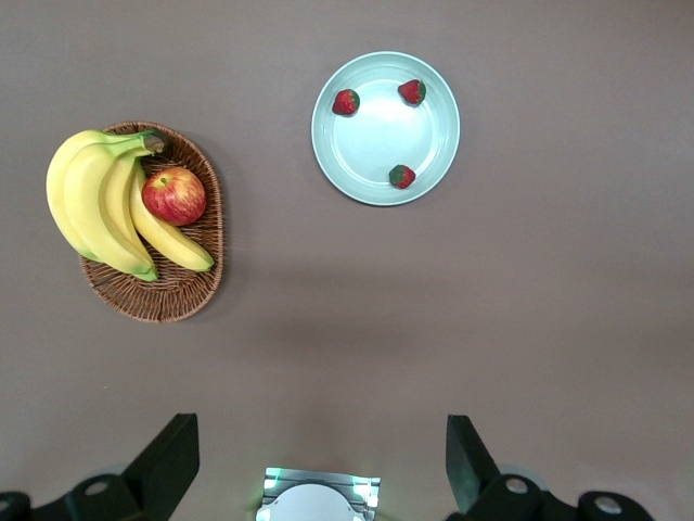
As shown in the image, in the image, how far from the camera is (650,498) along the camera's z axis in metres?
0.713

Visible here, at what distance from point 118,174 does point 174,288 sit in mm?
183

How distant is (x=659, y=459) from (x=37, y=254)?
1.043 meters

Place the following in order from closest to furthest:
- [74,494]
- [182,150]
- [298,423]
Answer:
[74,494] → [182,150] → [298,423]

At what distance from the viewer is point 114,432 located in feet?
2.244

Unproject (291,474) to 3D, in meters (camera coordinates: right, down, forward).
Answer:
(-0.100, 0.352, 0.702)

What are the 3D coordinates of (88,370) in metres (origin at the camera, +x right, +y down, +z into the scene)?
(-0.415, 0.167, 0.660)

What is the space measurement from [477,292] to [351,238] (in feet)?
0.677

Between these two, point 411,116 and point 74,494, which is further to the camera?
point 411,116

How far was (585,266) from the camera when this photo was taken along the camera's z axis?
62.4 centimetres

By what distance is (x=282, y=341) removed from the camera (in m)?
0.650

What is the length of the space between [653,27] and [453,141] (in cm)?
30.2

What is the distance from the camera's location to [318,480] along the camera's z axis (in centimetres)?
70.3

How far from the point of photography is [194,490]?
0.710 m

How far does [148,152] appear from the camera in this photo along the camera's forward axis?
0.518 m

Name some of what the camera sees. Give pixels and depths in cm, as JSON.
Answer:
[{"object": "red-yellow apple", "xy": [172, 197], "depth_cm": 53.0}, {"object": "brown wicker basket", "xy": [163, 299], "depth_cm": 62.1}]

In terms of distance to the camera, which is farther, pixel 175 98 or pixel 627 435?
pixel 627 435

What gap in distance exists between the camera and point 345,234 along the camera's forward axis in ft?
2.014
